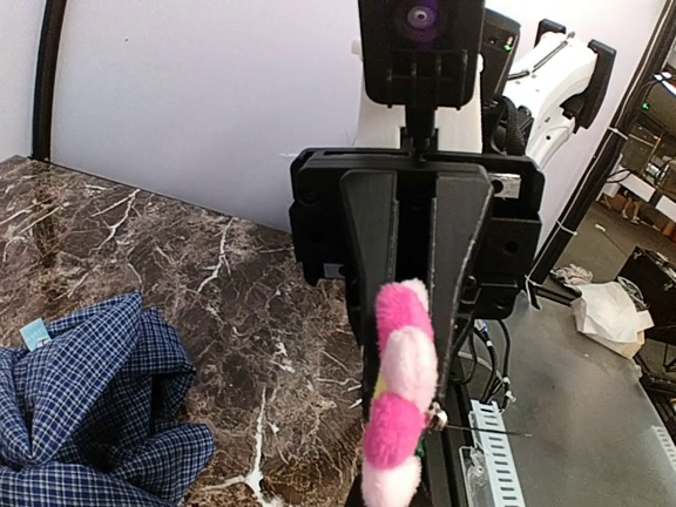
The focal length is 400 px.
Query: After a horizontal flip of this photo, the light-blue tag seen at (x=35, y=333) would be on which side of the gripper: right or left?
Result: right
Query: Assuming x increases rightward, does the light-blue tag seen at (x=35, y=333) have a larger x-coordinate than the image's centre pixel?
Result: no
